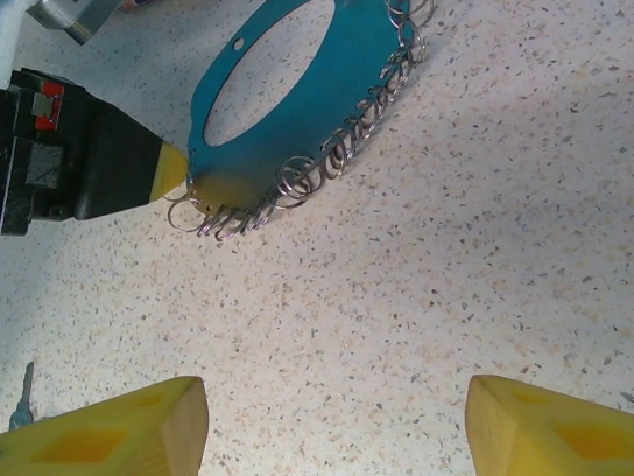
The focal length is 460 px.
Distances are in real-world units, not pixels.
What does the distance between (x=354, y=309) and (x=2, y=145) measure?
16.5 cm

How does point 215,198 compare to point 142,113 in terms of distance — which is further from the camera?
point 142,113

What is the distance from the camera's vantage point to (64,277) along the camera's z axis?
33.5 centimetres

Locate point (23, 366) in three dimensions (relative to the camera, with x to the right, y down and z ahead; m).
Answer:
(-0.214, 0.094, 0.338)

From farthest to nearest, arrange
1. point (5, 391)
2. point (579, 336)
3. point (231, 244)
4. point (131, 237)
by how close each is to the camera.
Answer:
1. point (5, 391)
2. point (131, 237)
3. point (231, 244)
4. point (579, 336)

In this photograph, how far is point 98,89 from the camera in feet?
1.183

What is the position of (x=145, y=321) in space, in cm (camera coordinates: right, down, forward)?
(-10.6, 5.2, 28.6)

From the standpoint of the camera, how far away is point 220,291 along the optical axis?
261 mm

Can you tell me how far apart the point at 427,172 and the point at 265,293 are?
0.105 meters

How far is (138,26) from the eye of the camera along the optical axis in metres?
0.351

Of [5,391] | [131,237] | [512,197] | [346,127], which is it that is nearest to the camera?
[512,197]

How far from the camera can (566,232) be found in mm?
180

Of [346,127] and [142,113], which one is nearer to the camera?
[346,127]

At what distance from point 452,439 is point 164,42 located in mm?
315

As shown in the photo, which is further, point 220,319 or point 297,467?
point 220,319

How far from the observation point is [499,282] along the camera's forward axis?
0.621 ft

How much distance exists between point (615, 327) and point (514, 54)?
125 millimetres

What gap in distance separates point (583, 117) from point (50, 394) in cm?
35.8

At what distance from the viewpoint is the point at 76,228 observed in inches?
13.36

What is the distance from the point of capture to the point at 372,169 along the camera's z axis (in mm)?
229

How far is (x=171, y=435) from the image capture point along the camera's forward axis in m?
0.078

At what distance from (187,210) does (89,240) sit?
0.094m

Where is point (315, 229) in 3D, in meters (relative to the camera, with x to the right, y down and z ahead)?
(-0.001, -0.005, 0.239)
